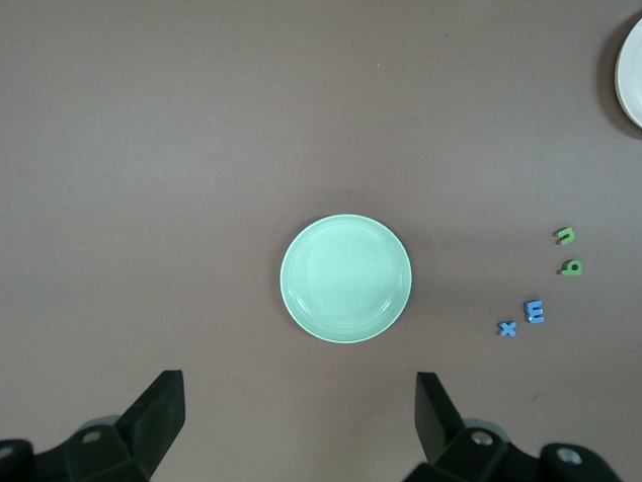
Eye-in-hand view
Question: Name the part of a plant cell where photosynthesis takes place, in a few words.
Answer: The chloroplast

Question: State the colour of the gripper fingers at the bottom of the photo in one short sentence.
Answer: The gripper fingers are black.

Question: Find the depth of pixel <603, 400>. Report lengths in m. Just the number.
Answer: 0.663

Question: How far is it from the green plate located at <345, 279> over to pixel <309, 38> in m? Just the number.
Answer: 0.364

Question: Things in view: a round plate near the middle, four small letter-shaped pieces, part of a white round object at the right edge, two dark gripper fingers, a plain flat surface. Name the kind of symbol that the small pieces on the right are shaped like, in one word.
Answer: Letters

Question: Estimate the camera's range to the green plate located at <345, 279>. Report lengths in m. Just the number.
Answer: 0.615

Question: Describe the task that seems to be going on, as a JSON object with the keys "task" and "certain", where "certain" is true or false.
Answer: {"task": "possibly picking up small letter pieces or a plate from a flat surface", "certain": false}

